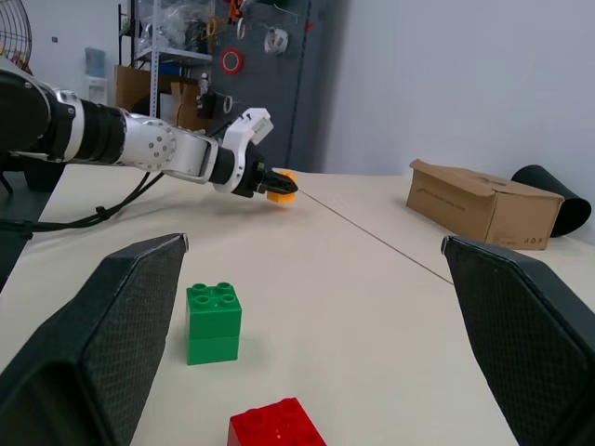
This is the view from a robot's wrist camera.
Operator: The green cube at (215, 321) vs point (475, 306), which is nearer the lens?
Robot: point (475, 306)
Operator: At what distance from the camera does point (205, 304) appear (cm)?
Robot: 21.9 cm
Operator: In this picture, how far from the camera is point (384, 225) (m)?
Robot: 0.551 m
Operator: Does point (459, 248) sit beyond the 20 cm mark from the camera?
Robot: no
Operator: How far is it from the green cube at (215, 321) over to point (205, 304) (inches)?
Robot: 0.5 in
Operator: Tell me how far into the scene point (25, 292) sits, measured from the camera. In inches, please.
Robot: 10.5 in
